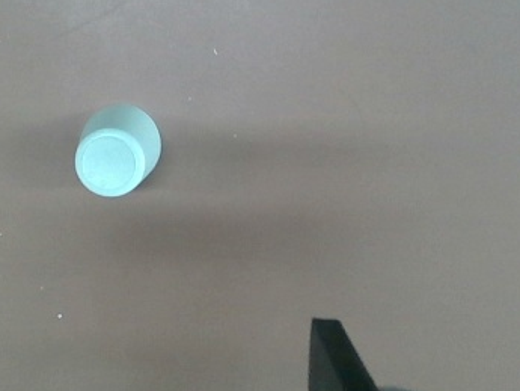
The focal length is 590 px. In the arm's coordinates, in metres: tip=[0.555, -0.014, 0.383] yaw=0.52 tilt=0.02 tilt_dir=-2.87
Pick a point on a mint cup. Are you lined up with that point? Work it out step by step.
Mint cup: at (121, 144)
Going straight down, the gripper lands at: (174, 137)
Offset right in the picture ≈ -0.040 m
Offset up in the picture ≈ 0.007 m
Picture right, in the arm's axes = (cos(yaw), sin(yaw)) = (cos(0.52), sin(0.52)) = (0.868, 0.497)
Picture up, in the arm's axes = (-sin(yaw), cos(yaw)) = (-0.497, 0.868)
Move = offset right × picture right + offset up × picture up = -0.040 × (0.868, 0.497) + 0.007 × (-0.497, 0.868) = (-0.038, -0.014) m
Target = tip + move = (0.555, -0.014) + (-0.038, -0.014) = (0.517, -0.028) m
Length of the move = √((-0.038)² + (-0.014)²) = 0.040 m
Lined up (within 0.02 m)? 0.040 ≥ 0.02, so no
